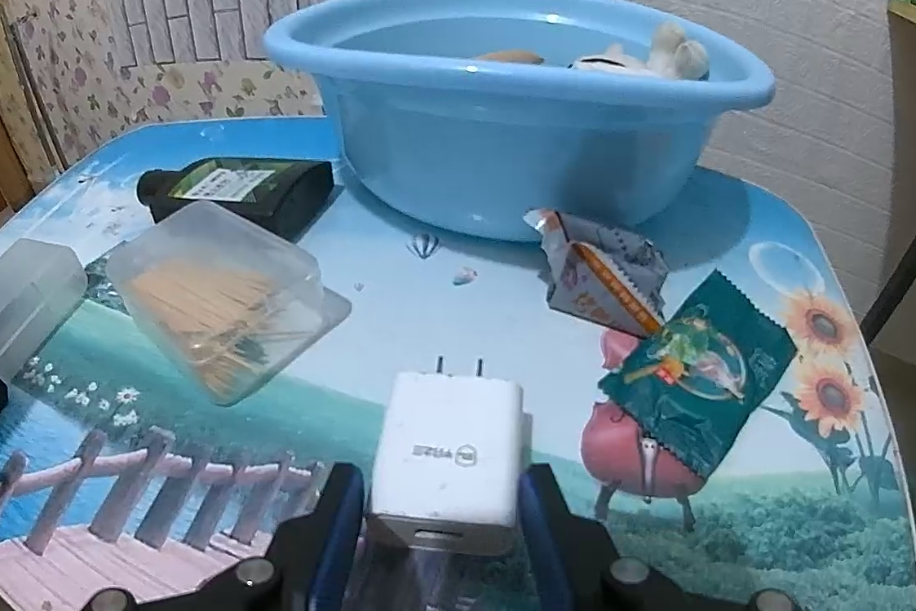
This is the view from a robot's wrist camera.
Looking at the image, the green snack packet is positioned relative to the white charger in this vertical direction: up.
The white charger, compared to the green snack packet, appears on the left side in the image.
